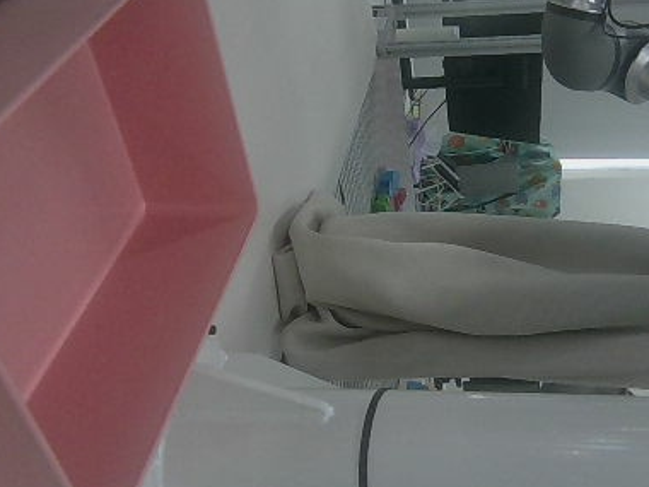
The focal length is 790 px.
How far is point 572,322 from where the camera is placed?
3.247 feet

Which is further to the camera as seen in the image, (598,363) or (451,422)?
(598,363)

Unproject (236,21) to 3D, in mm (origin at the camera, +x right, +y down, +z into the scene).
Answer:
(-102, -258, 916)

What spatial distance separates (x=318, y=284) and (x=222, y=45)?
1.097 feet

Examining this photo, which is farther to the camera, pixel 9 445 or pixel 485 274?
pixel 485 274

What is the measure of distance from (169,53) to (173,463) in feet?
1.138

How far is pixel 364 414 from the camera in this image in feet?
2.230

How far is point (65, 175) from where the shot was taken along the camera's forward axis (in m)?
0.583

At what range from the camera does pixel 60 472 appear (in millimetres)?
405

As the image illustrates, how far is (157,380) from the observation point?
0.537m

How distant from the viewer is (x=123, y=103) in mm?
637

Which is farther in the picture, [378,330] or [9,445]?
[378,330]

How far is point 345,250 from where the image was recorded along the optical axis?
100.5 cm

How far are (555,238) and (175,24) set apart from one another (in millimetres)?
652

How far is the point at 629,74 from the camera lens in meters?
1.211

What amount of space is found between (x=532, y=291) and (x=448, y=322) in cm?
11.4

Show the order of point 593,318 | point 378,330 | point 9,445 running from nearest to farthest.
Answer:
point 9,445 → point 593,318 → point 378,330

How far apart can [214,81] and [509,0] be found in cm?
150.4

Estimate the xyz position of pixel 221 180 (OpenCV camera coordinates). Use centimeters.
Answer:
(-8.6, -5.3, 66.7)

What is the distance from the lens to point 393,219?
1087 millimetres

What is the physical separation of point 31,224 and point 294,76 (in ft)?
2.150

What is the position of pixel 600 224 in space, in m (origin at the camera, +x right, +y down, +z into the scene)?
(0.381, -0.025, 1.062)

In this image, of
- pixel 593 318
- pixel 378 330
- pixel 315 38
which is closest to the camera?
pixel 593 318
